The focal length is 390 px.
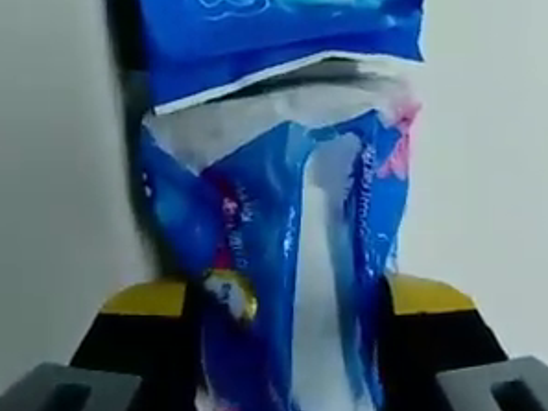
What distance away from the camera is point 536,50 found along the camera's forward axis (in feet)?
0.62

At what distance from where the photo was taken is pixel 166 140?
0.11 meters

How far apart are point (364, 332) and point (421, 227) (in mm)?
96

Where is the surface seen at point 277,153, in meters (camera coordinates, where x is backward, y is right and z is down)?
(-0.092, 0.001, -0.012)

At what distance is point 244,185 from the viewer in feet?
0.31

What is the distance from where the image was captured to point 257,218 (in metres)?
0.09

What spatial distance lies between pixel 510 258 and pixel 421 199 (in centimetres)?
8.4

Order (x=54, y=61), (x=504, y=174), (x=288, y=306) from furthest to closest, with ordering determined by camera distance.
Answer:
(x=504, y=174)
(x=54, y=61)
(x=288, y=306)

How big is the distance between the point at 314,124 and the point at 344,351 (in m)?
0.06

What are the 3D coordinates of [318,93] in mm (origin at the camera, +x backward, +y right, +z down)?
(-103, 12, -31)

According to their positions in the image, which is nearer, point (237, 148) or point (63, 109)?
point (237, 148)

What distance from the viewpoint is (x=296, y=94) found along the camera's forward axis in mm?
103

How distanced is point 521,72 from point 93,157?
0.749 ft

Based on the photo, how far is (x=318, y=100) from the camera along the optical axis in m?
0.10

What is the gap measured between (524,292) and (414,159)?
0.440 feet

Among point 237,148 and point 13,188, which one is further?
point 13,188

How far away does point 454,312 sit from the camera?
0.09m

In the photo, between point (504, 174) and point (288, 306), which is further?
point (504, 174)

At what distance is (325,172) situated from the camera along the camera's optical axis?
0.10 metres

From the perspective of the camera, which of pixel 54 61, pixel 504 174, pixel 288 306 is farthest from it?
pixel 504 174

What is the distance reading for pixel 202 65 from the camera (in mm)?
103

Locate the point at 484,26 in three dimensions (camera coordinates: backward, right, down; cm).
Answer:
(-17.5, 11.7, -9.3)

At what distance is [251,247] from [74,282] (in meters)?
0.09
